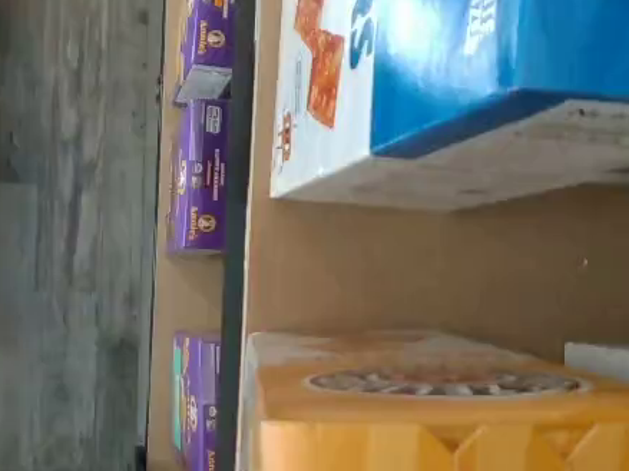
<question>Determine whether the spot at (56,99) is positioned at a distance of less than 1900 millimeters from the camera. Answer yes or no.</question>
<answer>Yes.</answer>
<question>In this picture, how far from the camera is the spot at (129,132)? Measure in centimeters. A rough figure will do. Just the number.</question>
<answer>104</answer>
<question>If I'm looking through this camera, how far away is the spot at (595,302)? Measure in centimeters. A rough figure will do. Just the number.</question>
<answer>37</answer>
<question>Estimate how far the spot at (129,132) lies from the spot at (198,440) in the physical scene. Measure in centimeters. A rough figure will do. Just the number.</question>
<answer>42</answer>
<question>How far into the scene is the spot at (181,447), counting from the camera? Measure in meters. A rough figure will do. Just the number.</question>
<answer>0.88</answer>
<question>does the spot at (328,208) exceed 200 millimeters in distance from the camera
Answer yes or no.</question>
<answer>Yes.</answer>
